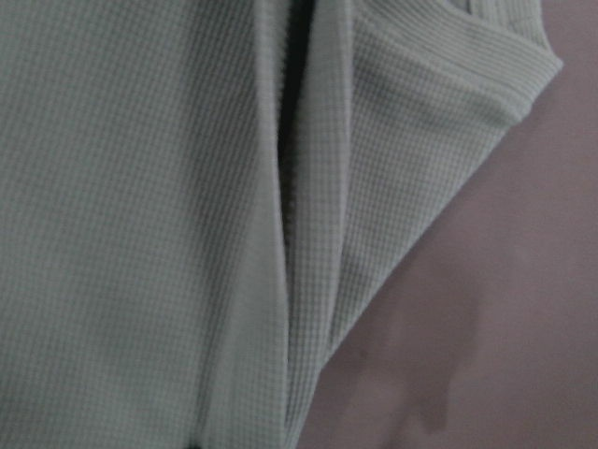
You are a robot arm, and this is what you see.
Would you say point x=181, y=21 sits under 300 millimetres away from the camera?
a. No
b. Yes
b
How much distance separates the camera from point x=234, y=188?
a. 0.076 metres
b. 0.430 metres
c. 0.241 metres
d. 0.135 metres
d
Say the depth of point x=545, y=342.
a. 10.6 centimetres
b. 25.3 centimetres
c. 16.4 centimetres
c
